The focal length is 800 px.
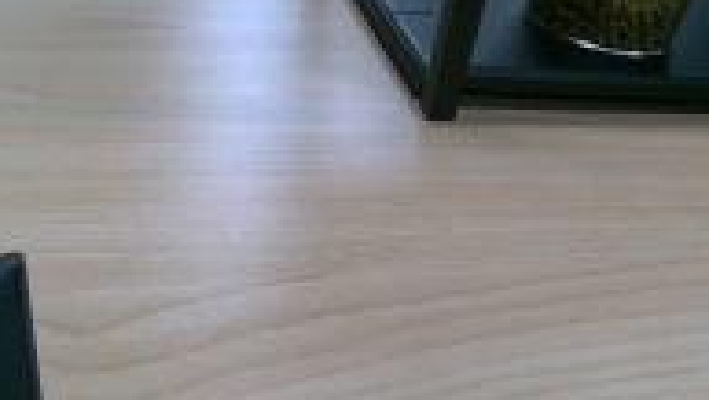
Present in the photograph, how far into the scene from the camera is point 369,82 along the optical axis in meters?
0.287

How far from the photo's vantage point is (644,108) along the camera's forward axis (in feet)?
0.992

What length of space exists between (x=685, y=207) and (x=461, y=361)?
0.110m

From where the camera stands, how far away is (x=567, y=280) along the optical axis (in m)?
0.209

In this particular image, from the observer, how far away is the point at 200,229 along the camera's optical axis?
203 millimetres

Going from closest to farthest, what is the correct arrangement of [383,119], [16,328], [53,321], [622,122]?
[16,328] → [53,321] → [383,119] → [622,122]

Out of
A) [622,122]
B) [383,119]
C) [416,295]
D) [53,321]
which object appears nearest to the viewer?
[53,321]

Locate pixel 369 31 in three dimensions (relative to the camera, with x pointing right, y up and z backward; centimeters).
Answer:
(0.6, 6.8, -32.5)

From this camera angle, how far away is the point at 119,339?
16.9 cm

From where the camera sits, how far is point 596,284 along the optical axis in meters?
0.210

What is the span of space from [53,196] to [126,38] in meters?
0.100

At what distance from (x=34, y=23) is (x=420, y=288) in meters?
0.179

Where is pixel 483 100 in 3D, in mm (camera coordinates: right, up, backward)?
(46, 35, -286)

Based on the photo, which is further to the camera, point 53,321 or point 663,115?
point 663,115

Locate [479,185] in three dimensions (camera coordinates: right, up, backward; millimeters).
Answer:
(37, 4, -241)

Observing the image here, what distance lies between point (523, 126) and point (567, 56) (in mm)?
50

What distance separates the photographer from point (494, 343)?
18.5 centimetres

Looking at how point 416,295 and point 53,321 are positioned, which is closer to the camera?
point 53,321

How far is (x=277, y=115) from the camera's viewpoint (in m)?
0.258

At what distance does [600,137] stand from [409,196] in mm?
86

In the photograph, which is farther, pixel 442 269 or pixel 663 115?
pixel 663 115

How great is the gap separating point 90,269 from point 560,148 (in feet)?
0.516

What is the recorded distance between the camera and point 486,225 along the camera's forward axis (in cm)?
22.5
